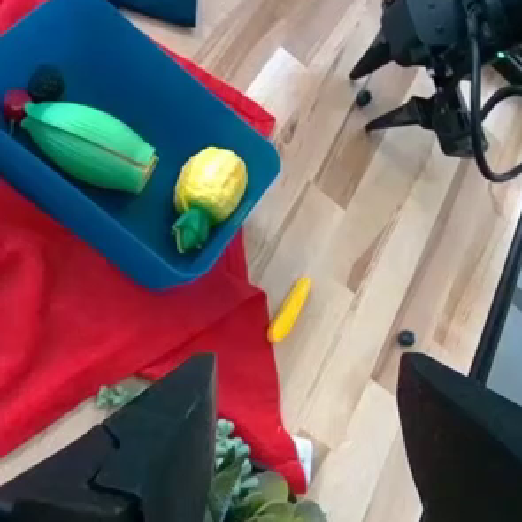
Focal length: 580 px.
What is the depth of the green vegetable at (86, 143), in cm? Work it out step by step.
Actual span: about 9.0 cm
Opposite edges: (26, 114), (151, 176)
Span in pixels = sqrt((151 - 26)^2 + (176 - 114)^2) = 140 px
Depth = focal length * actual span / span in pixels = 580 * 9.0 / 140 = 37.3 cm
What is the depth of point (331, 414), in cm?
46.4
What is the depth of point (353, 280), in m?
0.508
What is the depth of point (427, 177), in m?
0.584
